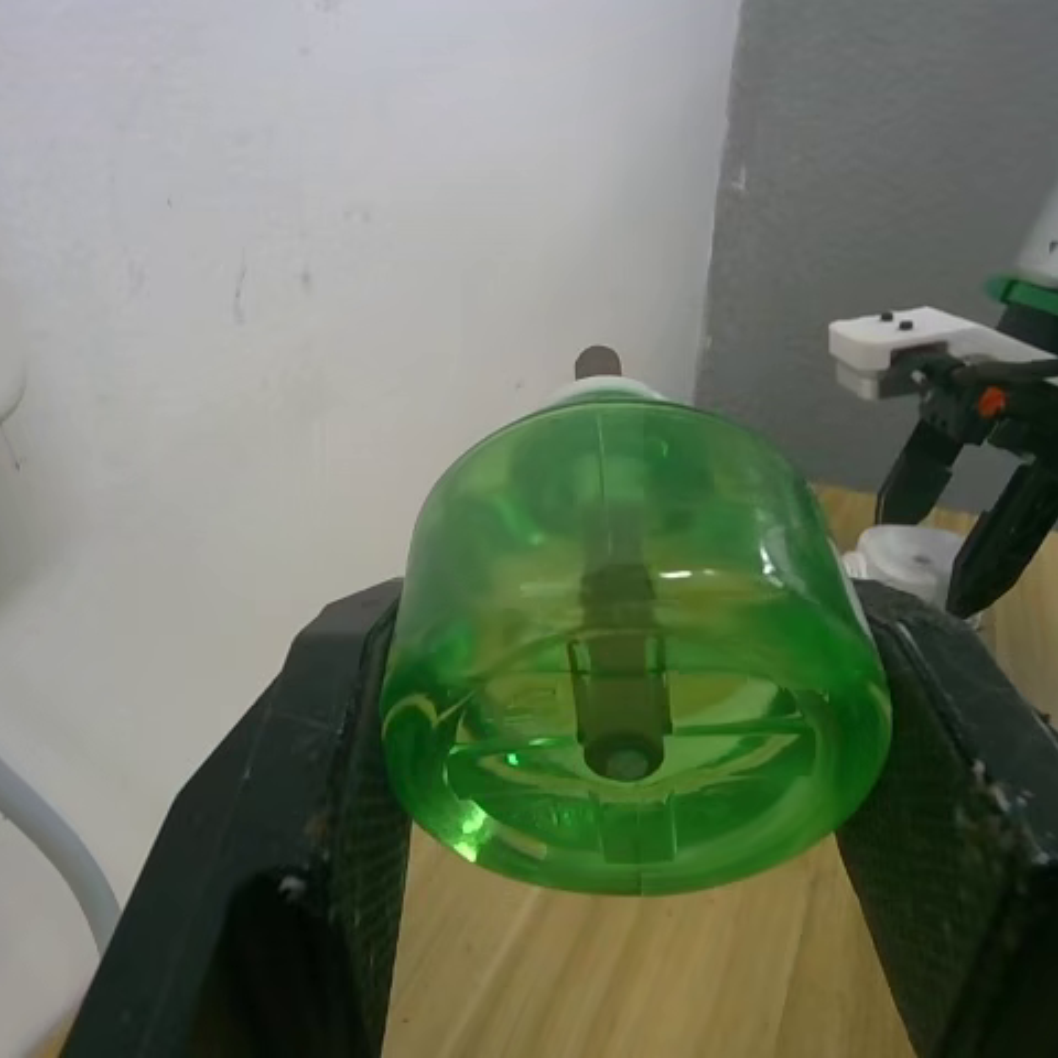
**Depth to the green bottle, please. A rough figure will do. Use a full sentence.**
The green bottle sits 7 cm from the camera.

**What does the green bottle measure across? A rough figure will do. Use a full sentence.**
The green bottle is approximately 4 cm in width.

